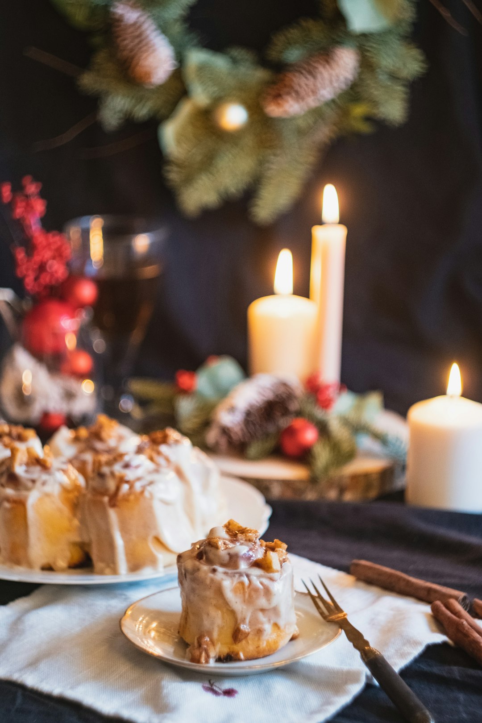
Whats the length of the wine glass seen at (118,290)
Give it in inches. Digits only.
7.2
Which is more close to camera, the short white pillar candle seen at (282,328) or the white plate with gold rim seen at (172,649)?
white plate with gold rim
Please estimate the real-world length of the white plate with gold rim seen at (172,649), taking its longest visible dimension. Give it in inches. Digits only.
5.1
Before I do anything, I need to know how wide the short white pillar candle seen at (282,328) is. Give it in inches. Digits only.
2.4
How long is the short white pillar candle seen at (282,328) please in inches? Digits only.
4.5
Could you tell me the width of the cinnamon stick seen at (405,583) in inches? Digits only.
0.5
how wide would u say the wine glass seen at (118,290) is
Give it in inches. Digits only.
3.1
